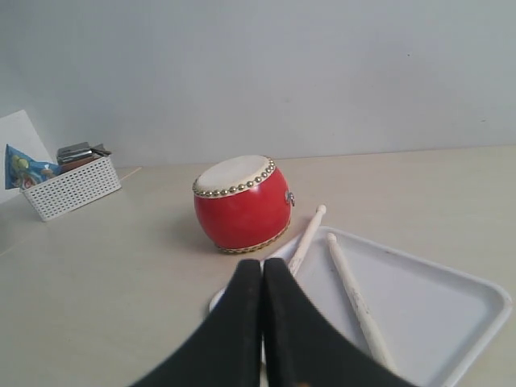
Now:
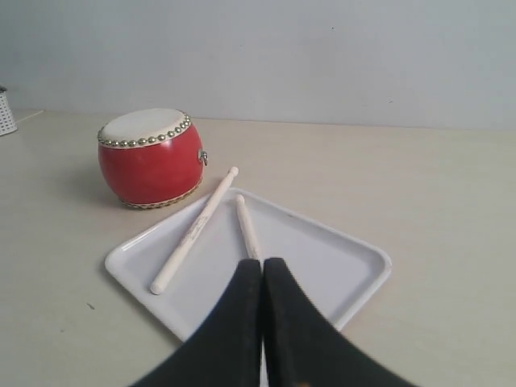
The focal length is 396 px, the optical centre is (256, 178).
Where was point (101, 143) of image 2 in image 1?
[196, 195]
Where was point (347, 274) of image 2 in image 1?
[461, 314]
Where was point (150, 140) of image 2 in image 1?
[240, 188]
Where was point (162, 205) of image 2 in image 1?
[255, 248]
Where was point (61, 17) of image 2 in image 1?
[152, 84]
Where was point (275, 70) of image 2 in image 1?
[352, 104]
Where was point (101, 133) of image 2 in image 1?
[196, 185]
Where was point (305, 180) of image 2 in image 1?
[398, 213]
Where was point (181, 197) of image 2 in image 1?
[273, 239]
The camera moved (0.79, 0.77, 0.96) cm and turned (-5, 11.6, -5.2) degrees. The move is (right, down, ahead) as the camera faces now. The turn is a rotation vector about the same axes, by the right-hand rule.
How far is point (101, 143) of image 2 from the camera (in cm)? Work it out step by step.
In image 1: (196, 195)
Lens distortion: small
Corrected for the turn = (196, 195) rotated by (5, -11.6, 5.2) degrees = (110, 151)
Parallax in x = 110 - 101 = 9 px, too small to triangulate
Depth by eye ≈ 51.7 cm
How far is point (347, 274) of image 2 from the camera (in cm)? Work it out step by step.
In image 1: (461, 314)
Lens distortion: small
Corrected for the turn = (461, 314) rotated by (5, -11.6, 5.2) degrees = (354, 281)
Parallax in x = 354 - 347 = 7 px, too small to triangulate
Depth by eye ≈ 38.6 cm
